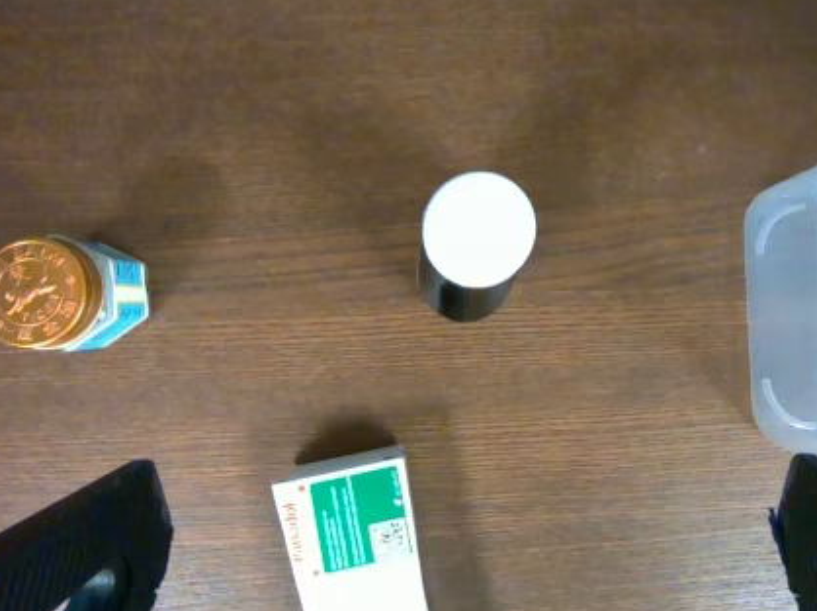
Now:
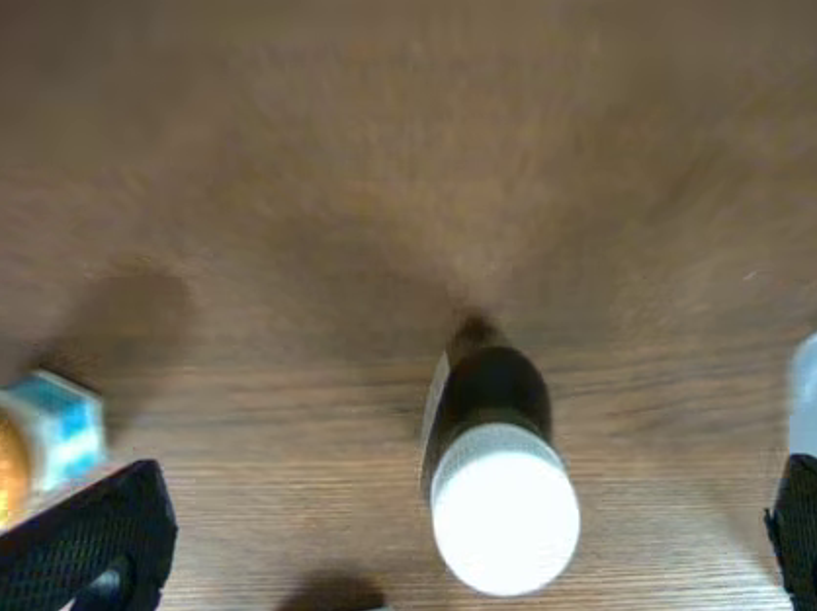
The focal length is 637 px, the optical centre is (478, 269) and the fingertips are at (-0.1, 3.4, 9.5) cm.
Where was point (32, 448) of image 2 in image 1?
[96, 278]
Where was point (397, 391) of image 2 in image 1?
[399, 254]
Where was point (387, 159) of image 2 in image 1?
[386, 59]
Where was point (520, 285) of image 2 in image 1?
[504, 162]
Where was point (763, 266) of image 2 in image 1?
[713, 139]
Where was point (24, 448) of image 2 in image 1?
[89, 275]
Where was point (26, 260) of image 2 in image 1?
[83, 153]
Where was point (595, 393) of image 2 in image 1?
[574, 252]
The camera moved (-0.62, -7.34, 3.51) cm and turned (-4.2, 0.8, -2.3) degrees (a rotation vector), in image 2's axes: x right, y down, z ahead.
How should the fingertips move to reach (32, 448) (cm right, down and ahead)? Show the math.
Same point in image 1: (96, 278)
Lens distortion: small
With the camera's turn undone = (96, 278) rotated by (4.2, -0.8, 2.3) degrees = (84, 215)
Shift in y = 215 - 448 = -233 px
Pixels from centre = 215 - 269 = -54 px
Depth = (focal length * move down - pixels from centre * move ahead) / shift = (637 * (-7.34) - (-54) * 3.51) / (-233) = (-4675.58 - (-189.54)) / (-233) = -4486.04 / (-233) = 19.3 cm
Right of the camera ≈ -13.7 cm
Down from the camera ≈ 5.5 cm
From the fingertips = (right, down, depth) - fingertips = (-13.7, 5.5, 19.3) - (-0.1, 3.4, 9.5) = (-13.6, 2.1, 9.8) cm
Between the fingers? no
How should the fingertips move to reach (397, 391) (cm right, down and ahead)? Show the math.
Same point in image 1: (399, 254)
Lens distortion: small
With the camera's turn undone = (399, 254) rotated by (4.2, -0.8, 2.3) degrees = (391, 204)
Shift in y = 204 - 391 = -187 px
Pixels from centre = 204 - 269 = -65 px
Depth = (focal length * move down - pixels from centre * move ahead) / shift = (637 * (-7.34) - (-65) * 3.51) / (-187) = (-4675.58 - (-228.15)) / (-187) = -4447.43 / (-187) = 23.8 cm
Right of the camera = (x - centre x) * depth / focal length = (397 - 478) * 23.8 / 637 = -3.0 cm
Down from the camera = (y - centre y) * depth / focal length = (391 - 269) * 23.8 / 637 = 4.6 cm
From the fingertips = (right, down, depth) - fingertips = (-3.0, 4.6, 23.8) - (-0.1, 3.4, 9.5) = (-2.9, 1.2, 14.3) cm
Between the fingers? no
